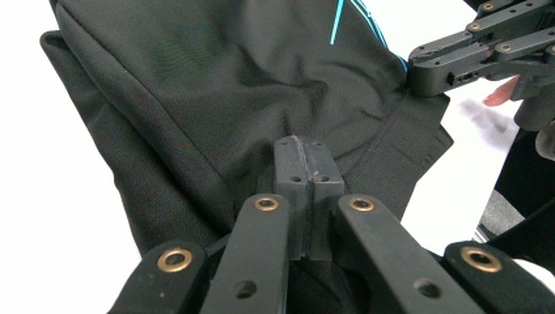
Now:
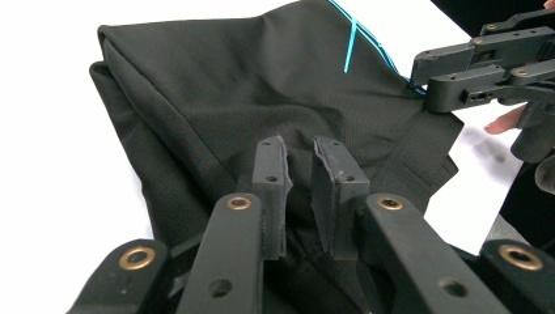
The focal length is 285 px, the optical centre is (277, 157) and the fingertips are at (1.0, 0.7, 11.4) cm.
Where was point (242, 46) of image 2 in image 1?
[222, 13]
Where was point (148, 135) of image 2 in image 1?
[116, 118]
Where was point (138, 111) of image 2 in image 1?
[103, 92]
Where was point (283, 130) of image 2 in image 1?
[269, 113]
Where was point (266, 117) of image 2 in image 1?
[250, 99]
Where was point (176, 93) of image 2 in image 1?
[146, 71]
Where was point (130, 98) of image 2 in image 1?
[92, 77]
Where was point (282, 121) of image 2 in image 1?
[267, 103]
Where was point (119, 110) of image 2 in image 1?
[81, 89]
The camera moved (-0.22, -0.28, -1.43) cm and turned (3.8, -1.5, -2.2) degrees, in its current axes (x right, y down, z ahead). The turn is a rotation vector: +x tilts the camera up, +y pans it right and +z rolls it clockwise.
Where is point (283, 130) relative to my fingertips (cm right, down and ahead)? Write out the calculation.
Same point in image 1: (269, 113)
Lens distortion: small
Corrected for the turn = (269, 113) rotated by (-3.8, 1.5, 2.2) degrees = (278, 132)
Disparity in x = 278 - 283 = -5 px, too small to triangulate
Depth ≈ 14.4 cm
Right of the camera = (x - centre x) * depth / focal length = (283 - 277) * 14.4 / 285 = 0.3 cm
Down from the camera = (y - centre y) * depth / focal length = (130 - 157) * 14.4 / 285 = -1.4 cm
From the fingertips = (right, down, depth) - fingertips = (0.3, -1.4, 14.4) - (1.0, 0.7, 11.4) = (-0.7, -2.1, 3.0) cm
Would closing now pinch that exact spot? no
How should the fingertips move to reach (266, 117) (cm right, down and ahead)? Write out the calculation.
Same point in image 1: (250, 99)
Lens distortion: small
Corrected for the turn = (250, 99) rotated by (-3.8, 1.5, 2.2) degrees = (260, 118)
Disparity in x = 260 - 266 = -6 px, too small to triangulate
Depth ≈ 14.1 cm
Right of the camera = (x - centre x) * depth / focal length = (266 - 277) * 14.1 / 285 = -0.5 cm
Down from the camera = (y - centre y) * depth / focal length = (117 - 157) * 14.1 / 285 = -2.0 cm
From the fingertips = (right, down, depth) - fingertips = (-0.5, -2.0, 14.1) - (1.0, 0.7, 11.4) = (-1.5, -2.7, 2.7) cm
Would closing now pinch that exact spot? no
